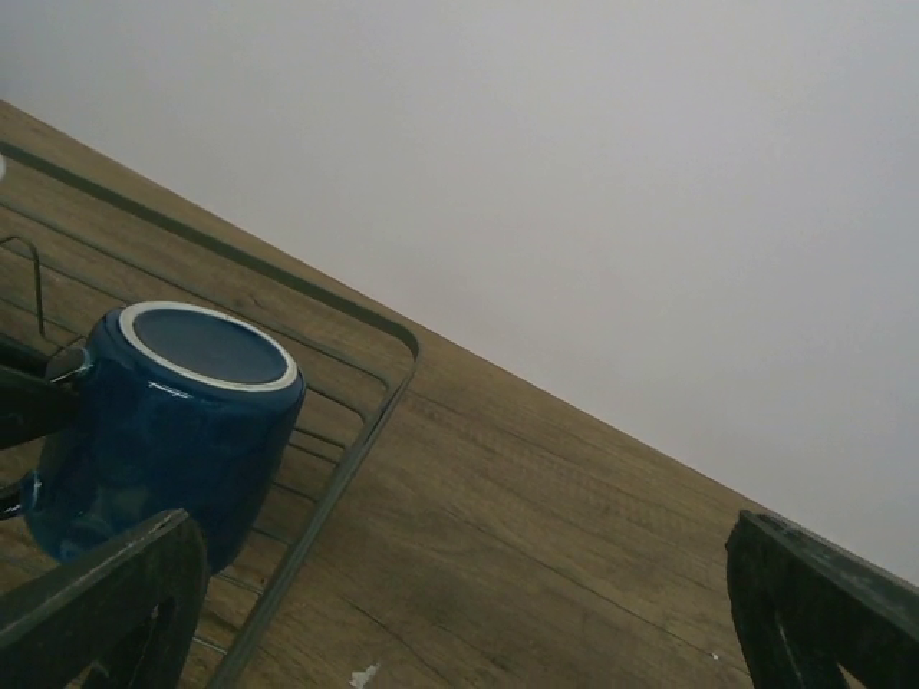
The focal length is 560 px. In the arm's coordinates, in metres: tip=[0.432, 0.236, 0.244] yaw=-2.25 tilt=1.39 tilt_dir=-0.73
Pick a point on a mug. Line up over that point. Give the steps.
Mug: at (190, 398)
Spot straight below the gripper: below the picture
Offset right in the picture ≈ -0.077 m
Offset up in the picture ≈ 0.086 m
Picture right, in the arm's axes = (cos(yaw), sin(yaw)) = (cos(-2.25), sin(-2.25)) = (-0.628, -0.778)
Picture up, in the arm's axes = (-sin(yaw), cos(yaw)) = (0.778, -0.628)
Move = offset right · picture right + offset up · picture up = -0.077 · (-0.628, -0.778) + 0.086 · (0.778, -0.628) = (0.115, 0.006) m
Target = tip + move = (0.432, 0.236) + (0.115, 0.006) = (0.547, 0.242) m
Distance to move = √(0.115² + 0.006²) = 0.115 m
Lined up before the move (within 0.02 m)? 0.115 ≥ 0.02, so no
